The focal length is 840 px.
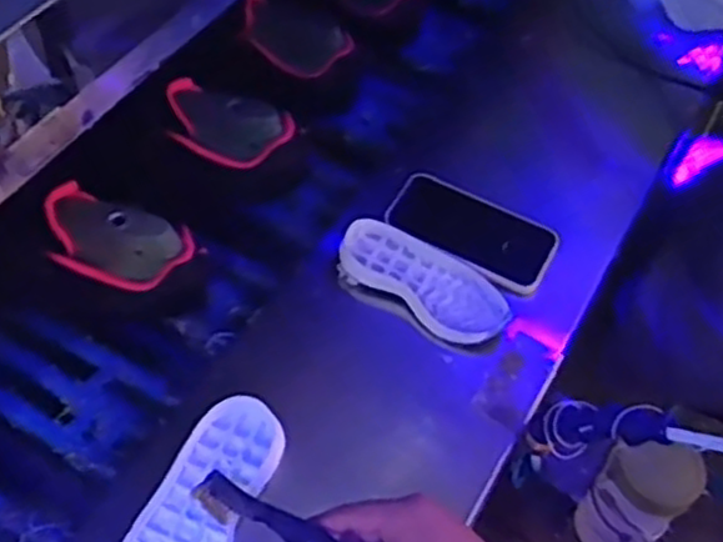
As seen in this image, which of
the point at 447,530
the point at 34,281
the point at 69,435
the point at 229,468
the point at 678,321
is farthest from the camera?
the point at 678,321

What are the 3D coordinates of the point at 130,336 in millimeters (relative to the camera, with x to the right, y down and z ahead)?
(-206, 59, 776)

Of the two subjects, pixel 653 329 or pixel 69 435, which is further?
pixel 653 329

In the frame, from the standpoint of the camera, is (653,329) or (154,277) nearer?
(154,277)

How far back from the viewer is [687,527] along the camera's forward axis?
4.508 feet

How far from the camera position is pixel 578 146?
99.7 centimetres

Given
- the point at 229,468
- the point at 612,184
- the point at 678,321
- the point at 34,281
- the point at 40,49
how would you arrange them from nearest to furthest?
the point at 229,468 → the point at 34,281 → the point at 678,321 → the point at 612,184 → the point at 40,49

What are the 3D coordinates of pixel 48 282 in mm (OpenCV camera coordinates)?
(-287, 11, 800)

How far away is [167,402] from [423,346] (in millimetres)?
223

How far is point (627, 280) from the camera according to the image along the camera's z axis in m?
0.920

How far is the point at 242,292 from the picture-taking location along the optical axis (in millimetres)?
801

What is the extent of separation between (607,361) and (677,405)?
99 mm

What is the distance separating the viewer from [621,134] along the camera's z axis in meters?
0.923

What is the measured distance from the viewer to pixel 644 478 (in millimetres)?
668

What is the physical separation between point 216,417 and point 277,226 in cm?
24.5

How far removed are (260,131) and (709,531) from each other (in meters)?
1.034

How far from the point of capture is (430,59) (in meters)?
1.023

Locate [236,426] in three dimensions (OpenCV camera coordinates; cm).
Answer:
(-9.6, 12.1, 66.4)

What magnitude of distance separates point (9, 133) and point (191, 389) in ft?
1.159

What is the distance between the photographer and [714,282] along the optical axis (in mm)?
846

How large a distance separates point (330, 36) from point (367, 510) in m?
0.515

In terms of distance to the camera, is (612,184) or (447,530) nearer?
(447,530)

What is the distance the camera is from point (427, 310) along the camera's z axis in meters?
0.729
